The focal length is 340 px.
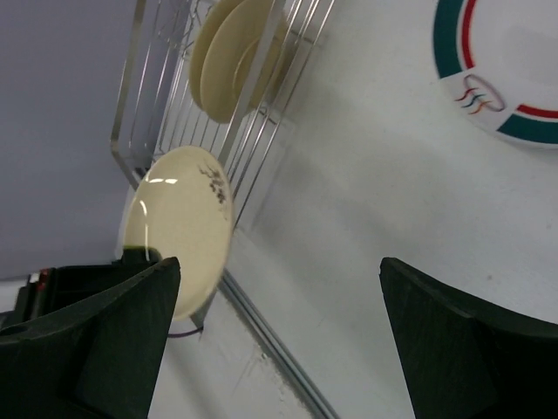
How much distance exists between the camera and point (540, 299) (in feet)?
0.920

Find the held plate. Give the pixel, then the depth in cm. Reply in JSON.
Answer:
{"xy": [179, 231], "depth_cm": 32.2}

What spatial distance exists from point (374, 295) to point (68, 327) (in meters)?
0.355

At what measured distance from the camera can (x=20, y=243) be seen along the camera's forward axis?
74.3cm

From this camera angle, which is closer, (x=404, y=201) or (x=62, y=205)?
(x=404, y=201)

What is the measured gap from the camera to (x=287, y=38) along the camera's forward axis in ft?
1.447

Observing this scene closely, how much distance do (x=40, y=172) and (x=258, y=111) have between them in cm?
49.4

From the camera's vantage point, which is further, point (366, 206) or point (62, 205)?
point (62, 205)

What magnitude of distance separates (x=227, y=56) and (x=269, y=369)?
1.421 feet

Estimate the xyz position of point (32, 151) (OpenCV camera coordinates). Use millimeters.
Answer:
(-477, -115, 645)

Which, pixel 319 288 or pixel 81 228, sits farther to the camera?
pixel 81 228

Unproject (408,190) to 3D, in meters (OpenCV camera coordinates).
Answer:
(0.130, -0.022, 0.355)

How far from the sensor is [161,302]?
12.6cm

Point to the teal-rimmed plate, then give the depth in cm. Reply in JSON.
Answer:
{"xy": [510, 65], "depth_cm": 26.8}

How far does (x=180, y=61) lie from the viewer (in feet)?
2.098

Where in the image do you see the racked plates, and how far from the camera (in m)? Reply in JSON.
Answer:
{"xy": [235, 52], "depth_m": 0.352}

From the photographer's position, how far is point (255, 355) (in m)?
0.539

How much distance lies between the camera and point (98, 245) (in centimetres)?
87.7

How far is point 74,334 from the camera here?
0.074 m

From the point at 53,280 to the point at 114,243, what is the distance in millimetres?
659
